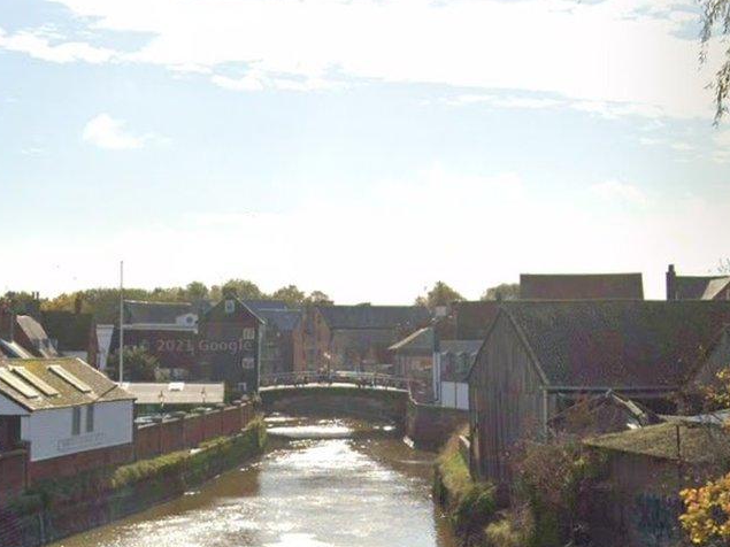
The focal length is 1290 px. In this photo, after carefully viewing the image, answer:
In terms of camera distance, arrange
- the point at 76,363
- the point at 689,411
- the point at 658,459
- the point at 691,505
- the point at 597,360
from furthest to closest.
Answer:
the point at 76,363 > the point at 597,360 > the point at 689,411 > the point at 658,459 > the point at 691,505

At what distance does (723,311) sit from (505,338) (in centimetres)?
821

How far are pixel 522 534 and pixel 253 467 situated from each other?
38.0m

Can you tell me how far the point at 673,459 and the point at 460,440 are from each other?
3035 cm

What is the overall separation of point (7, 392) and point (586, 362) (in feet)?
67.5

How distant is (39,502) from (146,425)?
15.3 m

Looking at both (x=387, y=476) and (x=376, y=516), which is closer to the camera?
(x=376, y=516)

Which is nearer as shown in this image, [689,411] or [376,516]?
[689,411]

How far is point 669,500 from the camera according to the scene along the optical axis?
27392 mm

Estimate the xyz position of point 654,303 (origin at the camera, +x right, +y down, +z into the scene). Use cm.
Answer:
(1041, 109, 4709)

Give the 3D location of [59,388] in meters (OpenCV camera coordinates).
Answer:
(-12.21, 4.62, 51.22)

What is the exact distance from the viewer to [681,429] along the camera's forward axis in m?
28.7

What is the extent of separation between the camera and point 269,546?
42.0m

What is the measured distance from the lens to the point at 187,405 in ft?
256

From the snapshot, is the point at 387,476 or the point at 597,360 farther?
the point at 387,476

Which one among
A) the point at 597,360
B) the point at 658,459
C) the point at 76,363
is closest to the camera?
the point at 658,459

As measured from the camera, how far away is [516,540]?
1320 inches

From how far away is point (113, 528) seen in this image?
46.7 metres

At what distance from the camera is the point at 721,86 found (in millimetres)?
14134

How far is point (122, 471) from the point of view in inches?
2022

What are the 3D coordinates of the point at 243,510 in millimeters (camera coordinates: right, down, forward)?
(-4806, 9361, 50930)

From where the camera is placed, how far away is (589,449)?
31632mm

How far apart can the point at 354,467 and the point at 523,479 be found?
35.2 m
